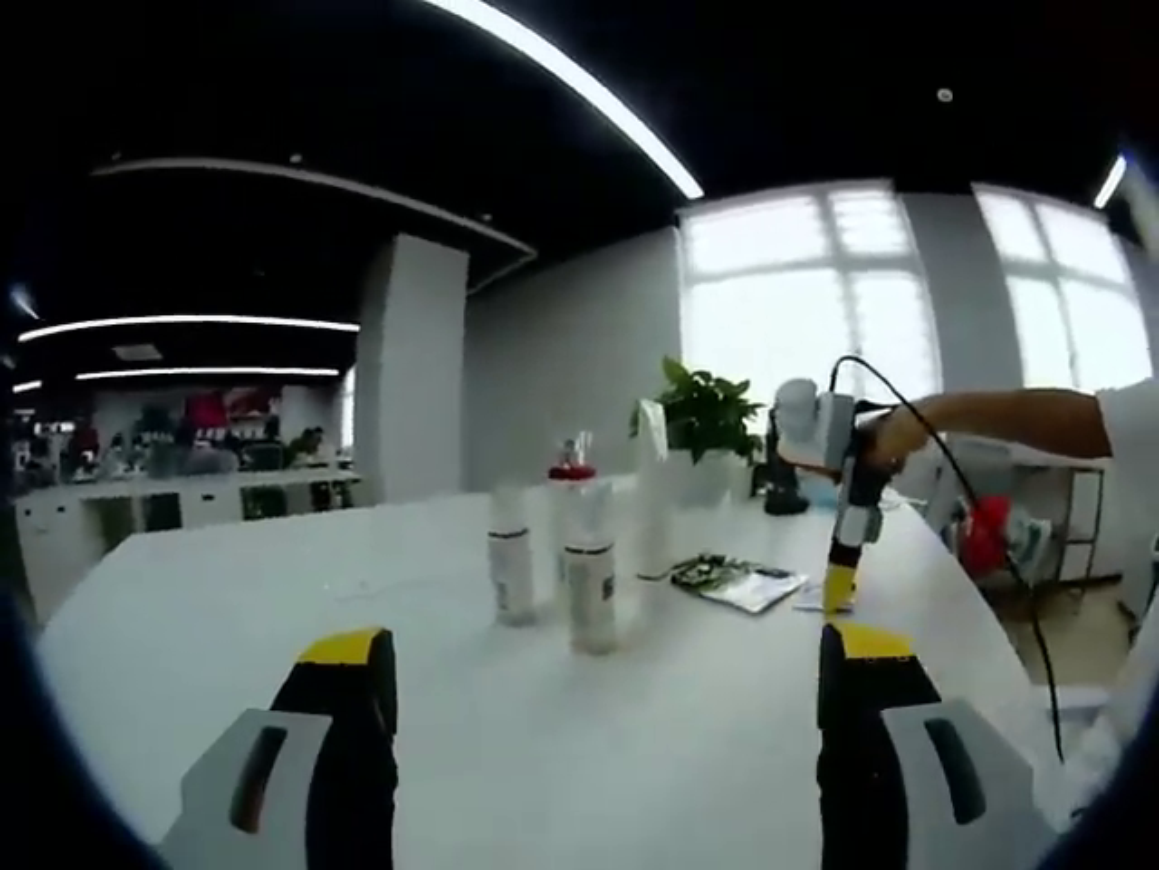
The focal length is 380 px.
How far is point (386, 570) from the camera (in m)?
0.423
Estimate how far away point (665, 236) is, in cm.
245.2
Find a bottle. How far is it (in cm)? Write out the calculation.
Position in the image: (589, 551)
Edges: (565, 568), (614, 568)
Apparent span = 614 - 565 = 49 px
True span ~ 3.5 cm
Distance from the camera = focal length * true span / apparent span = 380 * 3.5 / 49 = 27.1 cm
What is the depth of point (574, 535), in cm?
26.5
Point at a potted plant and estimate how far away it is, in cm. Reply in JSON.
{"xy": [710, 412], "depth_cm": 95.0}
